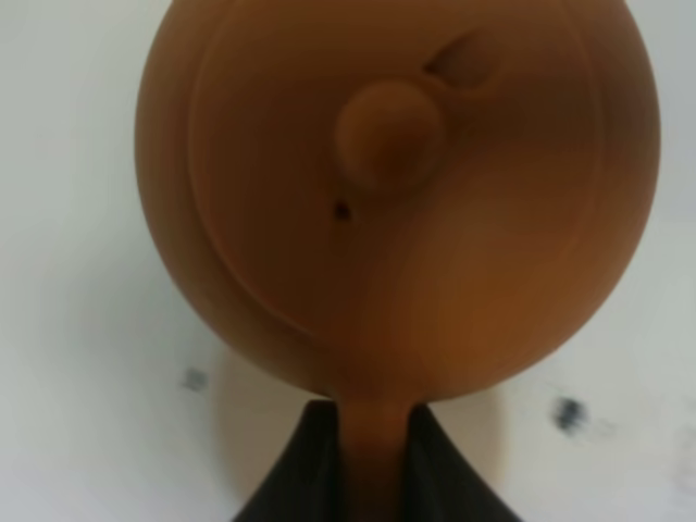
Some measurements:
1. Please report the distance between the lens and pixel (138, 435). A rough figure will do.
approx. 27 cm
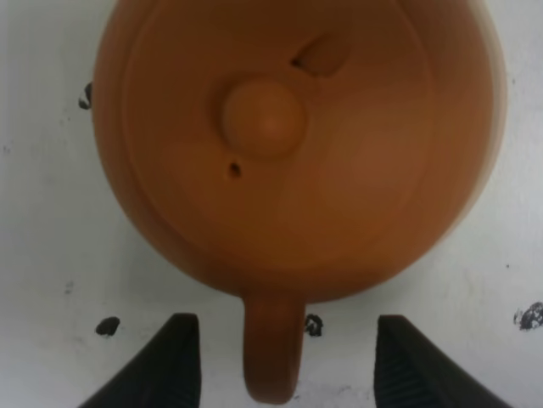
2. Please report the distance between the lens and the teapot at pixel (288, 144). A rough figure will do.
approx. 9 cm
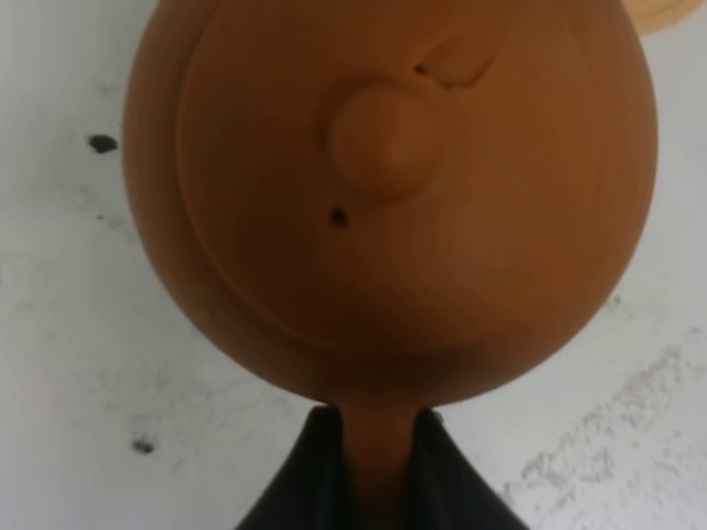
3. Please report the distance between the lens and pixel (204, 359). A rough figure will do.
approx. 22 cm
